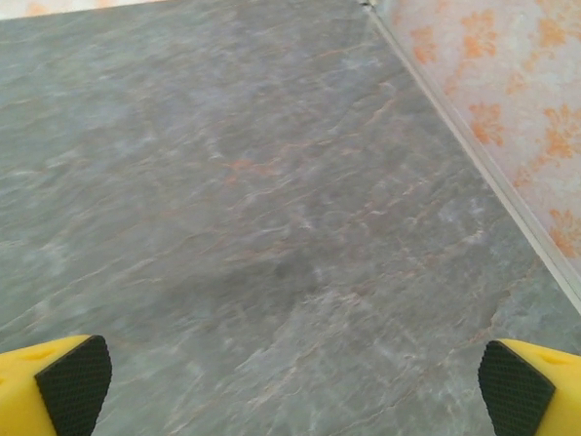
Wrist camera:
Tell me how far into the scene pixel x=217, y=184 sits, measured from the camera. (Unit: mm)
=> Close to 316 millimeters.
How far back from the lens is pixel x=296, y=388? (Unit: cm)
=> 24.2 centimeters, roughly.
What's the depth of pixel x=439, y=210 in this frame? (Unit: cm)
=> The camera is 31.7 centimeters from pixel x=439, y=210.
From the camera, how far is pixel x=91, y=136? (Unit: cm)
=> Looks like 33.4 centimeters.
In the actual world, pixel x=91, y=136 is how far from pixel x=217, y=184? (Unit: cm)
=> Estimated: 12.5 centimeters.
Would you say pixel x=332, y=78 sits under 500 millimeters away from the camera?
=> Yes
